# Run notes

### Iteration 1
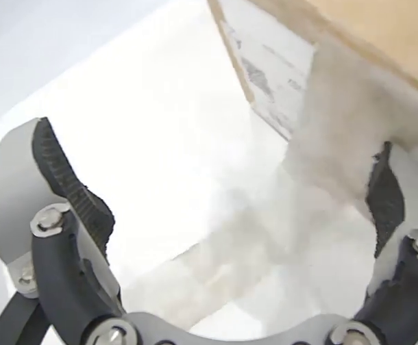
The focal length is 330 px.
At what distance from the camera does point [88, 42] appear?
1409 millimeters
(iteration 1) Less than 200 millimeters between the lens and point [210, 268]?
no
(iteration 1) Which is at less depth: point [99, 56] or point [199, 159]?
point [199, 159]

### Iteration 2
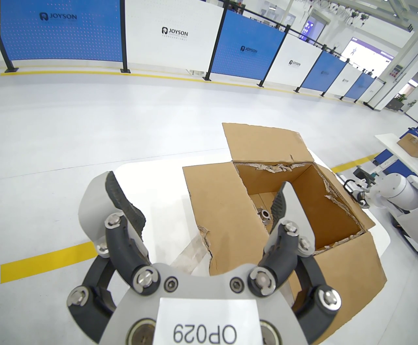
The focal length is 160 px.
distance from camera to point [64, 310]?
679 millimeters
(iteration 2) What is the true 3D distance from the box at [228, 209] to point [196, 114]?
1942 millimeters
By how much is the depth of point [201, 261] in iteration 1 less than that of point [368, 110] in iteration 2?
4723 millimeters
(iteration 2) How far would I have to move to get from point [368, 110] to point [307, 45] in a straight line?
4091 millimeters
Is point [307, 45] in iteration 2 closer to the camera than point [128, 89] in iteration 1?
no
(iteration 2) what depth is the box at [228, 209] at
286 millimeters
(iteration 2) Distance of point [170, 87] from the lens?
2351 millimeters
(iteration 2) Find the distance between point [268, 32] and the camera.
2624 millimeters
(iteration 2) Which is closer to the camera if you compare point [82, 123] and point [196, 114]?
point [82, 123]
